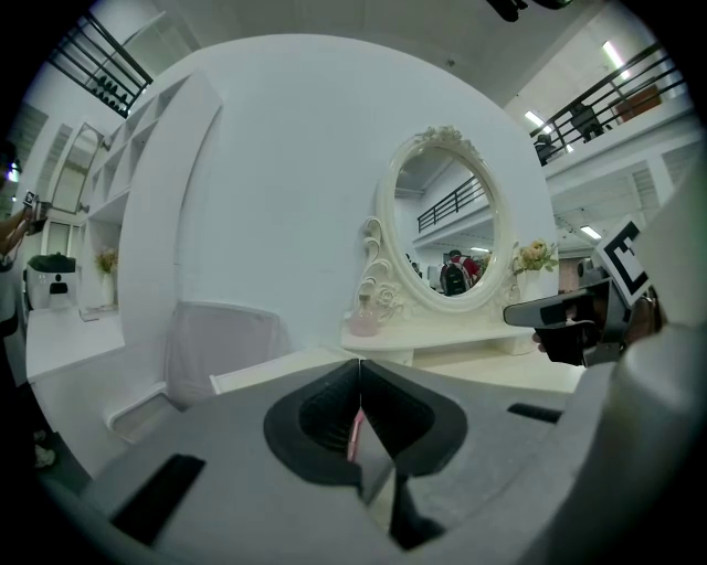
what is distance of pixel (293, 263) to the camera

about 50 centimeters

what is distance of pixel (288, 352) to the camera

about 50 centimeters

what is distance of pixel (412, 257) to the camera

about 51 centimeters

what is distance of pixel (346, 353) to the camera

about 32 centimeters

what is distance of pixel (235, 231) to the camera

about 49 centimeters

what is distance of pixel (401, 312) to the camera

about 49 centimeters

